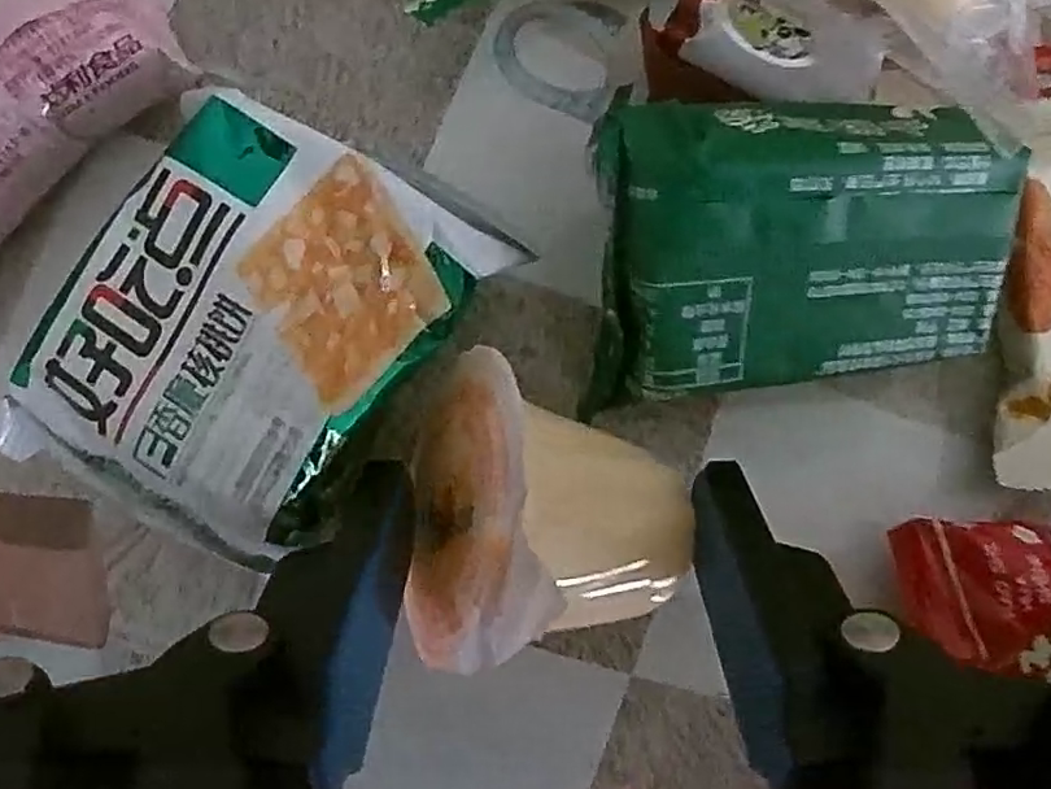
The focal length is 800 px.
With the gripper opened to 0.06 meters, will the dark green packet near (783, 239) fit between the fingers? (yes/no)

Yes.

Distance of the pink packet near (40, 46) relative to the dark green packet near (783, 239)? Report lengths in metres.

0.126 meters.

